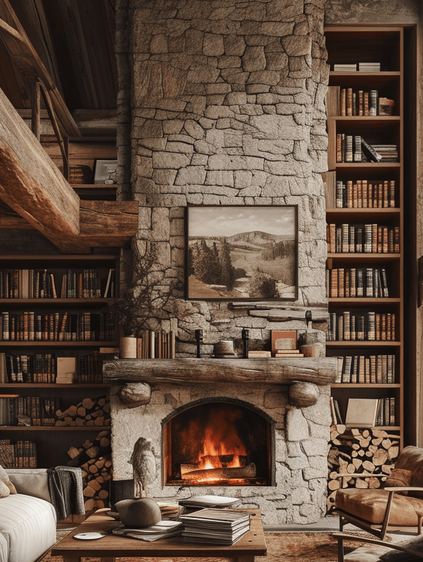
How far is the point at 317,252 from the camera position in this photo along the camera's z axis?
20.5ft

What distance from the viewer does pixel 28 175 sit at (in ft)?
13.7

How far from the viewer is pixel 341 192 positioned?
21.8 feet

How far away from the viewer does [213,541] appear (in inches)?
146

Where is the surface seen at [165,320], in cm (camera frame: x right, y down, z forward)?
(-39, 34, 618)

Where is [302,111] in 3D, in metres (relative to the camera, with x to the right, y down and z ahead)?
(0.79, -1.47, 6.30)

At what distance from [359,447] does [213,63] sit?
3.58 metres

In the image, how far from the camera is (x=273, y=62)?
6326mm

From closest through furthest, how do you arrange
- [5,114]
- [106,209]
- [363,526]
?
[5,114] → [363,526] → [106,209]

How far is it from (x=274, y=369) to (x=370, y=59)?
3.42 meters

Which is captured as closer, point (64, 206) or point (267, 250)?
point (64, 206)

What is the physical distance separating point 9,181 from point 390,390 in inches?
165

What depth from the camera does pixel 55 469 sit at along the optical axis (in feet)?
17.7

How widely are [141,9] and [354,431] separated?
4.13 meters

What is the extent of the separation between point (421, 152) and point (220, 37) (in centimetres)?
205

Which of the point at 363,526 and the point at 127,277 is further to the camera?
the point at 127,277

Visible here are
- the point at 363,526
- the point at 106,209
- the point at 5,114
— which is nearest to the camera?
the point at 5,114

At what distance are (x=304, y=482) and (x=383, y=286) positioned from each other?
1.90m

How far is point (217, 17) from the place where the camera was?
6353 millimetres

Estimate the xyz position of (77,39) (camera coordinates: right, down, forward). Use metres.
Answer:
(-1.36, -2.45, 7.39)

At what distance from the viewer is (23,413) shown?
6.80 m

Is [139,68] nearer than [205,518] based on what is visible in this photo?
No

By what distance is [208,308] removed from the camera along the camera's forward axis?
6173 mm
